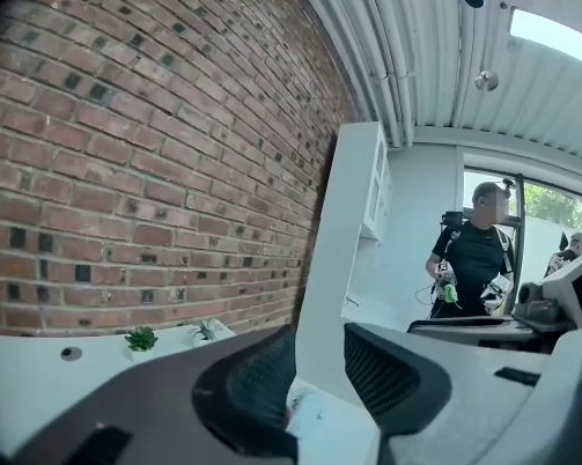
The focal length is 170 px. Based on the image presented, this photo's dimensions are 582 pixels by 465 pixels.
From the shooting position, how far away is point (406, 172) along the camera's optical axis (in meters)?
1.813

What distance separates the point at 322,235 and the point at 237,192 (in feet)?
1.769

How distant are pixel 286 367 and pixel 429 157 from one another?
2.593m

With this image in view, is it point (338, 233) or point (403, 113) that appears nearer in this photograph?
point (338, 233)

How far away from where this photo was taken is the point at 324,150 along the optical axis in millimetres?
1064

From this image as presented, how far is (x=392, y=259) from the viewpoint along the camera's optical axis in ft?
5.509

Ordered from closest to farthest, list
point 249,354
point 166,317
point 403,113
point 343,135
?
point 249,354 → point 166,317 → point 343,135 → point 403,113

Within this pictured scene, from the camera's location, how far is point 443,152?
1.622 m

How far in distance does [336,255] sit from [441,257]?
0.677 m

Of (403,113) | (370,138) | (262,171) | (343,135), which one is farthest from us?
(403,113)

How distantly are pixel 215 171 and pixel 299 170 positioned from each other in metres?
0.464

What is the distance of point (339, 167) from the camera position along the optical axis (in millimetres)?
999

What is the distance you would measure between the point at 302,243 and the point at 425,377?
98.7 cm

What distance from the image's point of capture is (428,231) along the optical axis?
1556 millimetres

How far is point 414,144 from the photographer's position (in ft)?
5.997

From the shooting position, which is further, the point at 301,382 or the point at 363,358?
the point at 301,382

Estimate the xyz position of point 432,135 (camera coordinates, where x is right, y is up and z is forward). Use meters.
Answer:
(1.759, 1.290, 1.644)

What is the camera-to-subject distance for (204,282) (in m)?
0.578

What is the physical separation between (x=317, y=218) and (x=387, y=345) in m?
1.079

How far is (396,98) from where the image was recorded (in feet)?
4.192

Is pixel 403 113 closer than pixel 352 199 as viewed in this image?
No

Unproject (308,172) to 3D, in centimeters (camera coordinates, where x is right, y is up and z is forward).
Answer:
(9.3, 34.0, 96.3)

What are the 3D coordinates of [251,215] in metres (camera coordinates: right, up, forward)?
(-0.159, 0.068, 0.707)
